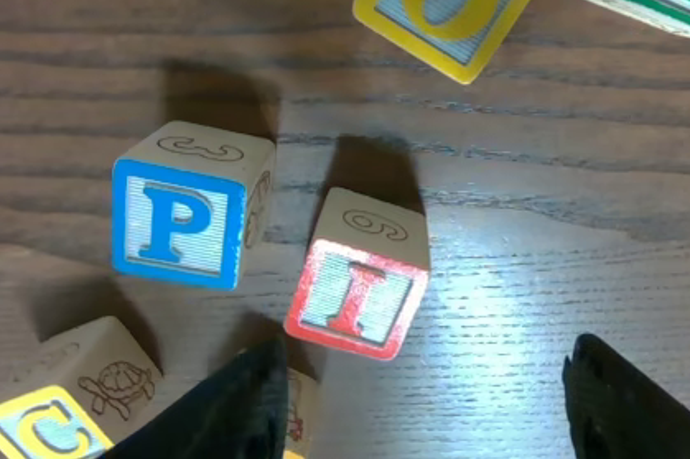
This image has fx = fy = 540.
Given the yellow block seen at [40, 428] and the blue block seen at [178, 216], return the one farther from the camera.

The yellow block.

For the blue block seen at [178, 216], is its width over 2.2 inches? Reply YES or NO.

NO.

